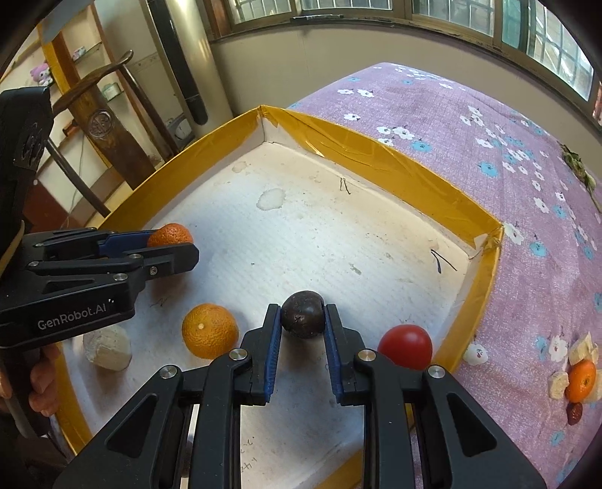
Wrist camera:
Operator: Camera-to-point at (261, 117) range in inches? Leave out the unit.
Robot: 7.7
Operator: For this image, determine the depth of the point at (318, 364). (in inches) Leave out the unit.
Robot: 4.6
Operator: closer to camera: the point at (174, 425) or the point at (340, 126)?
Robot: point at (174, 425)
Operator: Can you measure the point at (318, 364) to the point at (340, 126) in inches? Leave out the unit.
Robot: 6.5
